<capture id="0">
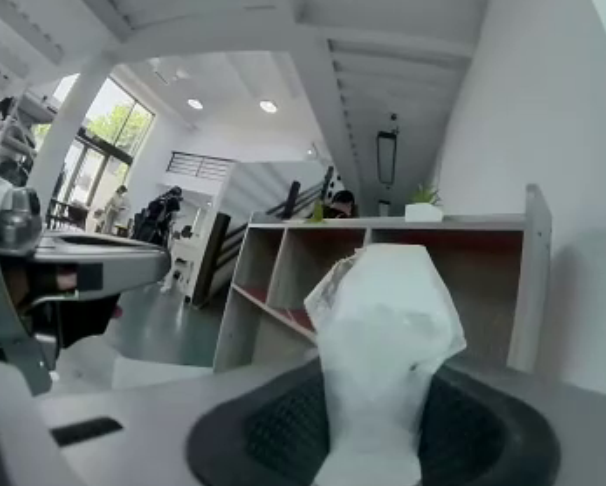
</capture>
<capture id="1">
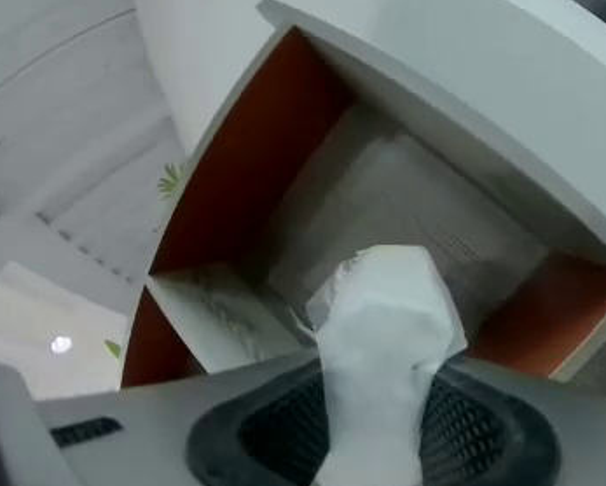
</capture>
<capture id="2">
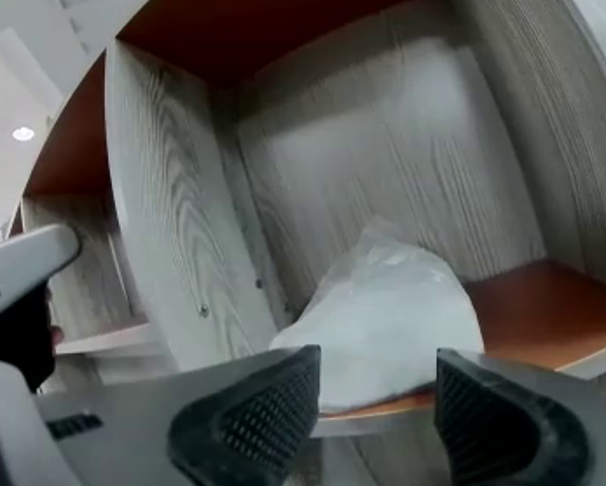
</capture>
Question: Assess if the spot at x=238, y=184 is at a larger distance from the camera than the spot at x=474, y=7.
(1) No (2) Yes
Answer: 2

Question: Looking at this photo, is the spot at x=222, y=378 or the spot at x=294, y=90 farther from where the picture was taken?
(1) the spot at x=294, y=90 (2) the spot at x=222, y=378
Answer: 1

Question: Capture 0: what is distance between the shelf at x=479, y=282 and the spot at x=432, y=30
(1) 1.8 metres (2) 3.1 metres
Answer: 1

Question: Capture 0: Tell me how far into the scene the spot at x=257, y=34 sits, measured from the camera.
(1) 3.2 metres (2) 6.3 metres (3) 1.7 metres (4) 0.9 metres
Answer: 3

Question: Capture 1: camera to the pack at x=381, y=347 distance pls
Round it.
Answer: 0.1 metres

